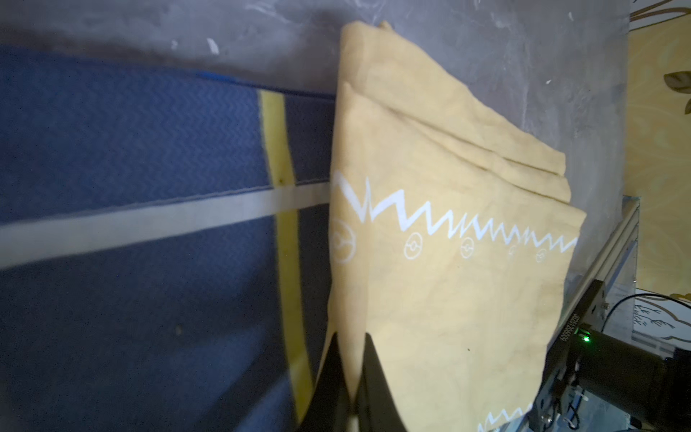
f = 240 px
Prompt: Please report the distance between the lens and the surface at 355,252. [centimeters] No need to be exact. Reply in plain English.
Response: The surface at 355,252 lies at roughly 8 cm from the camera.

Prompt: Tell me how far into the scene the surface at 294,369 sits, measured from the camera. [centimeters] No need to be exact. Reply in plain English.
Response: Looking through the camera, the surface at 294,369 is about 10 cm away.

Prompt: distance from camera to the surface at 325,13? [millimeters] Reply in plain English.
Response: In camera coordinates, the surface at 325,13 has a depth of 101 mm.

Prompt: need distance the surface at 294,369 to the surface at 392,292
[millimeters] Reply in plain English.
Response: Between the surface at 294,369 and the surface at 392,292, the distance is 51 mm.

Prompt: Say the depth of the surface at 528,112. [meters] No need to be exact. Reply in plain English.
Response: Relative to the camera, the surface at 528,112 sits at a depth of 0.20 m.

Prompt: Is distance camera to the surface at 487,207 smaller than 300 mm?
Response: yes

